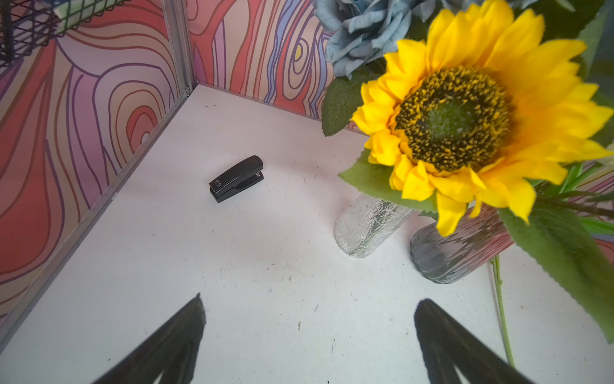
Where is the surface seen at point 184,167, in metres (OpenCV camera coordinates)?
(-0.237, -0.038, 0.413)

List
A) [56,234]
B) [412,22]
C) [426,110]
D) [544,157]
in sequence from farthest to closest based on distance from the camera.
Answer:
[56,234] → [412,22] → [426,110] → [544,157]

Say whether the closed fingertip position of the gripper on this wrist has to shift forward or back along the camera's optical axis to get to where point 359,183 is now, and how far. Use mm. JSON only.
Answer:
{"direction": "forward", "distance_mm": 32}

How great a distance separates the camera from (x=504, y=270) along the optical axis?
0.47 m

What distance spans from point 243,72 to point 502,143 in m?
0.59

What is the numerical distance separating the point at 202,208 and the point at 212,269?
0.343ft

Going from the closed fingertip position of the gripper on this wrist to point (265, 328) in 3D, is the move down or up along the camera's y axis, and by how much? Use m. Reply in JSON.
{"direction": "down", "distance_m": 0.135}

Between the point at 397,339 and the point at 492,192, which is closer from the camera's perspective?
the point at 492,192

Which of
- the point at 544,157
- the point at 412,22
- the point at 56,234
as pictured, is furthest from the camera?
the point at 56,234

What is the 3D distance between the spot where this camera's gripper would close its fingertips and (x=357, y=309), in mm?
298

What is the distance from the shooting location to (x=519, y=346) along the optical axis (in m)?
0.39

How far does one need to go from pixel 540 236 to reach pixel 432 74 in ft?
0.42

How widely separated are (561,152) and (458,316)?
0.41 metres

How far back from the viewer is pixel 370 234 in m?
0.34

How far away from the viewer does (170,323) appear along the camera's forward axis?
77mm

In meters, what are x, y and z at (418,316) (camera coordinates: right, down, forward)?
(0.048, 0.052, 0.093)

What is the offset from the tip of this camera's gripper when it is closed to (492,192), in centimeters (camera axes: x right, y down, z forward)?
(8.3, -4.9, 0.1)

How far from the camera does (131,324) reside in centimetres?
27.1

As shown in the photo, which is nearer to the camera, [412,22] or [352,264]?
[412,22]

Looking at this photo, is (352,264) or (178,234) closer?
(178,234)

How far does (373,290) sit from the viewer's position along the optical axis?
1.226 feet

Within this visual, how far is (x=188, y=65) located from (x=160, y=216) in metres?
0.39

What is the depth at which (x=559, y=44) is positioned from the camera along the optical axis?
0.269 feet

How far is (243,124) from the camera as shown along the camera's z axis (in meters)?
0.52

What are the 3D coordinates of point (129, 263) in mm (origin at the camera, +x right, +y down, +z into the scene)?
(-254, 100, 306)

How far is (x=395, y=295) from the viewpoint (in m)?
0.38
